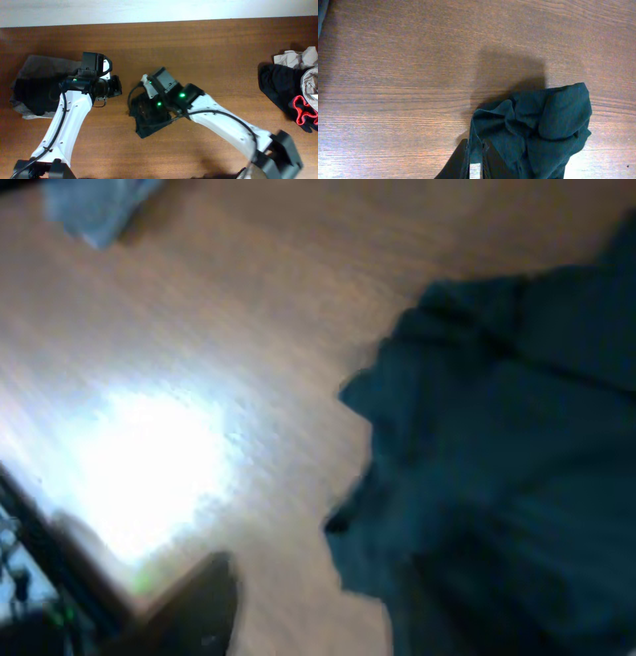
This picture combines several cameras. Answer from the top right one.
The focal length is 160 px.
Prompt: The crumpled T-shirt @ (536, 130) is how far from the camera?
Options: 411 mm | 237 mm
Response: 237 mm

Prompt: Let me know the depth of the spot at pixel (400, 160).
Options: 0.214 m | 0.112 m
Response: 0.214 m

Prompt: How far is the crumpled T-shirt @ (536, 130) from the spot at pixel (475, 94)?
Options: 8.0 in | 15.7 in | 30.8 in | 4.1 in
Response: 4.1 in

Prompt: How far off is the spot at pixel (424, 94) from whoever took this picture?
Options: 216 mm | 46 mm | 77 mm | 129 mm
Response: 216 mm

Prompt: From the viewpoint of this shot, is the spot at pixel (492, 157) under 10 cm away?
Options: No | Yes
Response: Yes

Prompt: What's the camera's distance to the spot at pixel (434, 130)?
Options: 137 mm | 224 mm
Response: 224 mm

